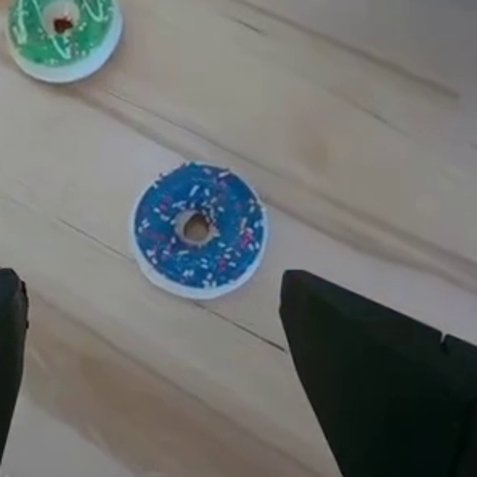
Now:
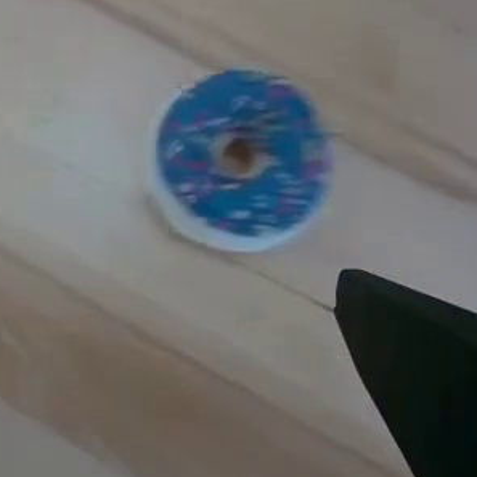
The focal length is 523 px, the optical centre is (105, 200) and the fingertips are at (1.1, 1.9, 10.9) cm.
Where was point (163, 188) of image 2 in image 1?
[138, 253]
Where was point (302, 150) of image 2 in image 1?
[239, 225]
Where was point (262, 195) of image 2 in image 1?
[205, 259]
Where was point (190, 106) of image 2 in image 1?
[157, 194]
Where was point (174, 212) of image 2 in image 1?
[147, 270]
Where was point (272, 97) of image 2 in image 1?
[217, 186]
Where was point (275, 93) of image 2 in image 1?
[220, 183]
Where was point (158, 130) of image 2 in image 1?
[135, 211]
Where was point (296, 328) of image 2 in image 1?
[242, 356]
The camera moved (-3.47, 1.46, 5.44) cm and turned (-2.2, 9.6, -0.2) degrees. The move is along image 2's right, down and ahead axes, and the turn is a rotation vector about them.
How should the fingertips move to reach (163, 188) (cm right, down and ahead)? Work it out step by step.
In image 1: (138, 253)
Lens distortion: small
With the camera's turn undone = (138, 253) rotated by (2.2, -9.6, 0.2) degrees = (50, 233)
Disparity in x = 50 - 163 = -113 px
Pixels from centre = 50 - 105 = -55 px
Depth = (focal length * move right - pixels from centre * move ahead) / disparity = (523 * (-3.47) - (-55) * 5.44) / (-113) = (-1814.81 - (-299.2)) / (-113) = -1515.61 / (-113) = 13.4 cm
Right of the camera = (x - centre x) * depth / focal length = (163 - 105) * 13.4 / 523 = 1.5 cm
Down from the camera = (y - centre y) * depth / focal length = (188 - 200) * 13.4 / 523 = -0.3 cm
Offset = (right, down, depth) - fingertips = (1.5, -0.3, 13.4) - (1.1, 1.9, 10.9) = (0.4, -2.2, 2.5) cm
Between the fingers? no
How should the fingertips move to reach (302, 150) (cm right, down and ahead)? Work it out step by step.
In image 1: (239, 225)
Lens distortion: small
With the camera's turn undone = (239, 225) rotated by (2.2, -9.6, 0.2) degrees = (148, 205)
Disparity in x = 148 - 302 = -154 px
Pixels from centre = 148 - 105 = 43 px
Depth = (focal length * move right - pixels from centre * move ahead) / disparity = (523 * (-3.47) - 43 * 5.44) / (-154) = (-1814.81 - 233.92) / (-154) = -2048.73 / (-154) = 13.3 cm
Right of the camera = (x - centre x) * depth / focal length = (302 - 105) * 13.3 / 523 = 5.0 cm
Down from the camera = (y - centre y) * depth / focal length = (150 - 200) * 13.3 / 523 = -1.3 cm
Offset = (right, down, depth) - fingertips = (5.0, -1.3, 13.3) - (1.1, 1.9, 10.9) = (3.9, -3.2, 2.4) cm
Between the fingers? no
